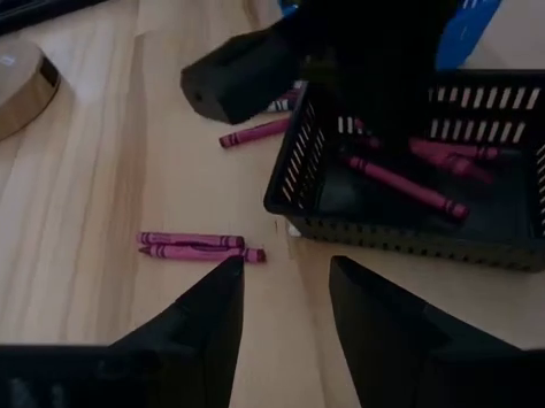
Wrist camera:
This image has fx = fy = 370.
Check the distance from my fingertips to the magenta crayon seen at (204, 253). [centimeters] About 14.9 cm straight-line.
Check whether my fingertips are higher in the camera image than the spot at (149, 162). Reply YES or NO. NO.
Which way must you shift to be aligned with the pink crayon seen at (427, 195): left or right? Right!
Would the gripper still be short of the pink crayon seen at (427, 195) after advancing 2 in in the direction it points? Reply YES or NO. YES
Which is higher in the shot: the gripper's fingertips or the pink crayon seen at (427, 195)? The pink crayon seen at (427, 195) is higher in the shot.
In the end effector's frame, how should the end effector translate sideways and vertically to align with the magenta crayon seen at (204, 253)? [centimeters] Go 4.6 cm left and 5.8 cm down.
